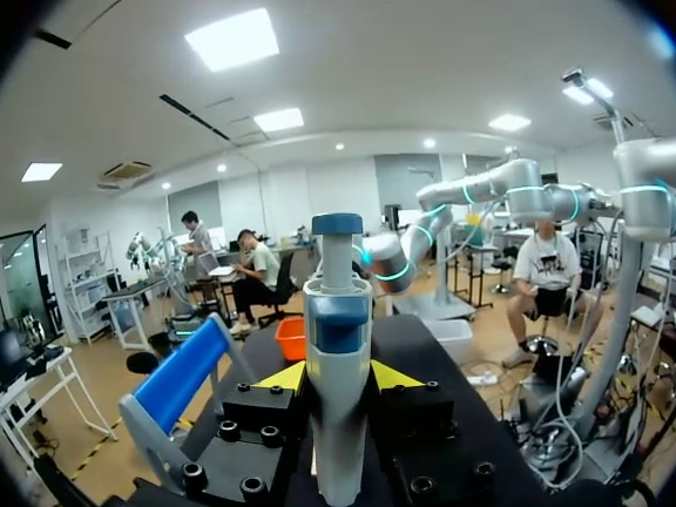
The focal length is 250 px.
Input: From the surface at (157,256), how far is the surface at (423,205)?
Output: Approximately 2.81 meters.
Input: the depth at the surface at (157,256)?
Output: Maybe 2.35 meters.
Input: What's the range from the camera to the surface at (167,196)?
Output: The camera is 5.30 meters from the surface at (167,196).
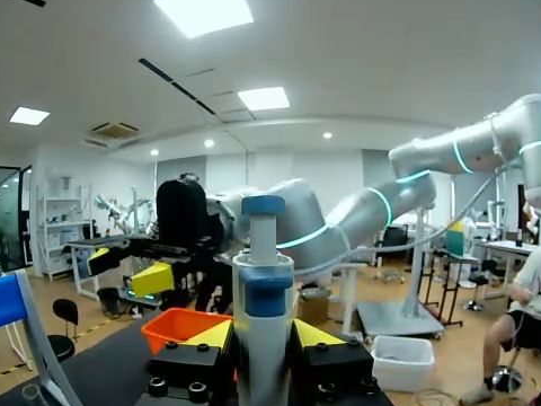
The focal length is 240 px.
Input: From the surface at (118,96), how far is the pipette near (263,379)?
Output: Approximately 3.32 meters.
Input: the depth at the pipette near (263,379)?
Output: Maybe 0.08 meters.
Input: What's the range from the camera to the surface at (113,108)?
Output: The camera is 2.65 meters from the surface at (113,108).
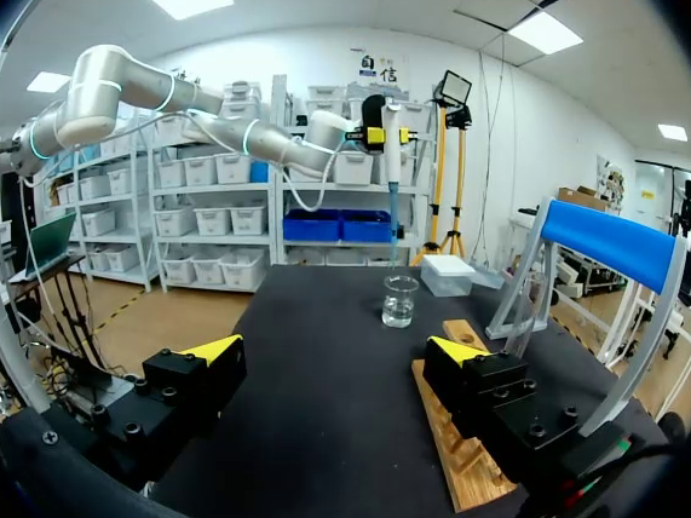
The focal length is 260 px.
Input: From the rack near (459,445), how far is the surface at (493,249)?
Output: Approximately 2.82 meters.
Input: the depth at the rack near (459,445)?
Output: Maybe 0.19 meters.
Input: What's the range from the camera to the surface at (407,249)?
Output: The camera is 2.36 meters from the surface at (407,249).
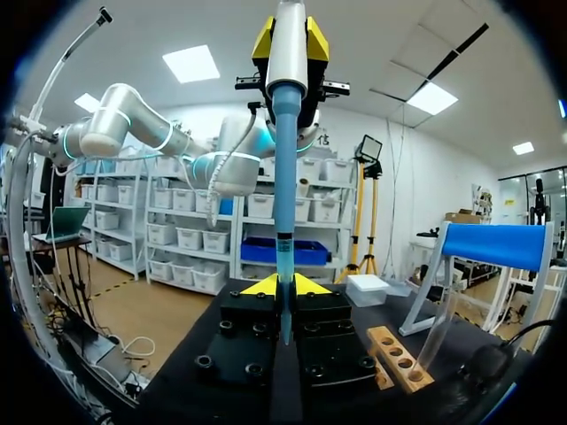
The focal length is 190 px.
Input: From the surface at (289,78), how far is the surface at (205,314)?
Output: Approximately 0.49 meters.
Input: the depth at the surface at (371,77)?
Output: Maybe 1.60 meters.
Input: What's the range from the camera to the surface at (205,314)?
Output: The camera is 0.37 meters from the surface at (205,314).
